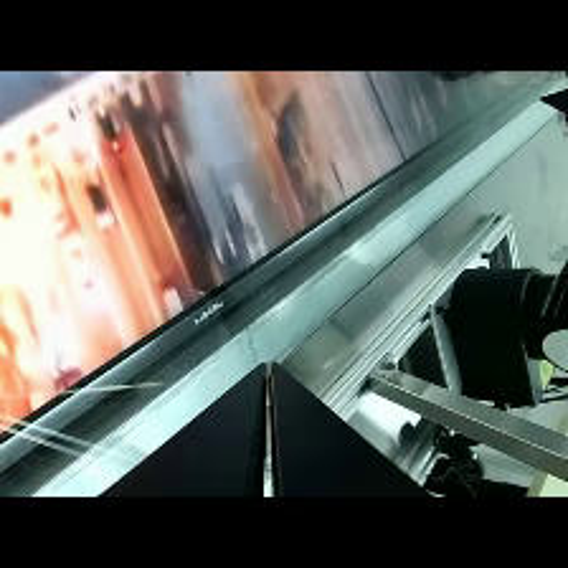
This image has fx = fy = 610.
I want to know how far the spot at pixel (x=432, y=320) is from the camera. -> approximately 0.594 metres
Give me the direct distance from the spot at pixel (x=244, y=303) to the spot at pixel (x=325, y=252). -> approximately 0.103 metres
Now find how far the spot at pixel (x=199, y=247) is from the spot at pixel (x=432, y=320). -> approximately 0.285 metres
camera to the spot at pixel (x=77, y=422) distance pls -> approximately 0.342 metres
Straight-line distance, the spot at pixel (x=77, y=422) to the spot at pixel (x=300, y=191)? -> approximately 0.251 metres
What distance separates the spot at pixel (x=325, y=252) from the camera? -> approximately 0.508 metres
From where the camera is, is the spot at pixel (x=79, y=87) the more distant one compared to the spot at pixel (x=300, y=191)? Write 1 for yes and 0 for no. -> 0
